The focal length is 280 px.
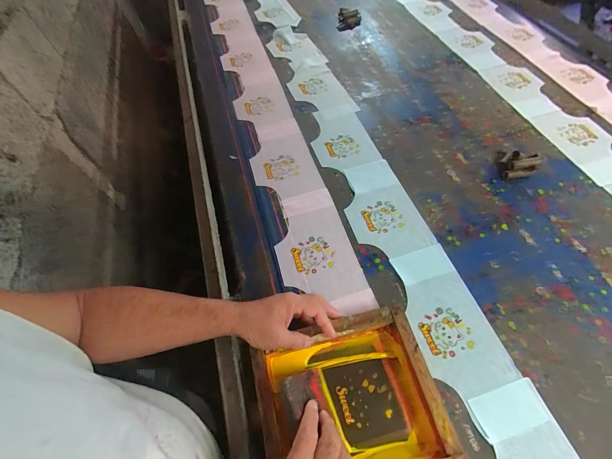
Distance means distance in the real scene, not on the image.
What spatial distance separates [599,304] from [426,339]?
330 millimetres

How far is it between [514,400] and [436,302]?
173mm

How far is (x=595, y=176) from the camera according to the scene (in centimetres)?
65.0

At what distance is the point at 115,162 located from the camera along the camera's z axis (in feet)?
4.652

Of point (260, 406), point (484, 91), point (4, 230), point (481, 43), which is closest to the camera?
point (260, 406)

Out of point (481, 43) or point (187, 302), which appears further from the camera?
point (481, 43)

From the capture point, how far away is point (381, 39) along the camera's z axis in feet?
3.337

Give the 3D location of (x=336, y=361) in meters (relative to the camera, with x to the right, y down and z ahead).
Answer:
(0.050, 0.221, 0.461)

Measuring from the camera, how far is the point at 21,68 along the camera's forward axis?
938mm

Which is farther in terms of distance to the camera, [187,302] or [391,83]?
[391,83]

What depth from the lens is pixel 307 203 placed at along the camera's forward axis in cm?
62.6

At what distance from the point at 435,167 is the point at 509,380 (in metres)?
0.457

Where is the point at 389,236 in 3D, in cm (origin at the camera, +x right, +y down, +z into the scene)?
(17.3, 1.4, 57.3)

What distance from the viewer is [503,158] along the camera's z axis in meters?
0.677

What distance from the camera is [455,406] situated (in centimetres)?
42.1

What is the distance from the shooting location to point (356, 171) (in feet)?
2.212

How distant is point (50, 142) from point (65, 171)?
0.392 ft

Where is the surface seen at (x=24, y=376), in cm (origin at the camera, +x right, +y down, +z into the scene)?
(-24.4, 12.7, 23.9)

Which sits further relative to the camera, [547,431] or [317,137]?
[317,137]

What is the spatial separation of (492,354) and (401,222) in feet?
0.918

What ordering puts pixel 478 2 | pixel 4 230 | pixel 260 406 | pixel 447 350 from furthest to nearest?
pixel 478 2
pixel 4 230
pixel 447 350
pixel 260 406

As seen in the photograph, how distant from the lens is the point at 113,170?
4.725 ft

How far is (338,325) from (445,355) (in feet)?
0.624
